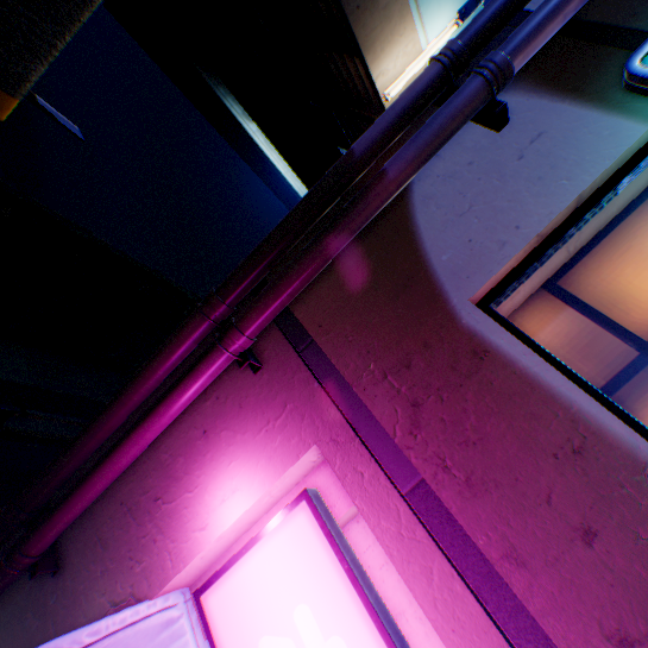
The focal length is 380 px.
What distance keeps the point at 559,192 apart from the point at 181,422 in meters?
3.26

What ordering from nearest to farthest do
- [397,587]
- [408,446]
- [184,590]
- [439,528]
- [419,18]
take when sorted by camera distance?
[439,528], [408,446], [397,587], [184,590], [419,18]

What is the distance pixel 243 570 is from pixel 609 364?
9.13 ft

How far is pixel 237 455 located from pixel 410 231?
210cm

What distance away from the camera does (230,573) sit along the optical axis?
2.55 metres

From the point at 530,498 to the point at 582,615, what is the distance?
486 mm

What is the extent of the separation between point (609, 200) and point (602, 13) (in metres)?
1.35

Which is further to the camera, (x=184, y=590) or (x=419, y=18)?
(x=419, y=18)

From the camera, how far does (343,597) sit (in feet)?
7.01

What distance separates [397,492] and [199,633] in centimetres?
191

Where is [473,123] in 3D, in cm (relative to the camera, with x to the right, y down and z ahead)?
(114, -151, 291)

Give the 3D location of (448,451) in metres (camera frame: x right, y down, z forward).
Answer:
(0.71, 0.72, 2.09)

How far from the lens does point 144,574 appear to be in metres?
2.80

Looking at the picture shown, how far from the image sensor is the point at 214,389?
3181mm

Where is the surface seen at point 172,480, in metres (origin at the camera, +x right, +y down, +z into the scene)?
(-1.19, 1.25, 3.02)

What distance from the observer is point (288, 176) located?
17584 mm

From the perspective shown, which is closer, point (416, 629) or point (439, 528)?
point (439, 528)

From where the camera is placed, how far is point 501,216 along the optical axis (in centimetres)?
249

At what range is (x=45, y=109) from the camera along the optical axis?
27969 millimetres

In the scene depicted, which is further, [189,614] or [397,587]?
[189,614]

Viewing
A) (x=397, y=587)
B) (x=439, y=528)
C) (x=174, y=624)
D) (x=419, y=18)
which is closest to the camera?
(x=439, y=528)

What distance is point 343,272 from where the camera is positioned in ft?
9.77

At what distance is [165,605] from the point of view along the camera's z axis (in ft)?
8.91
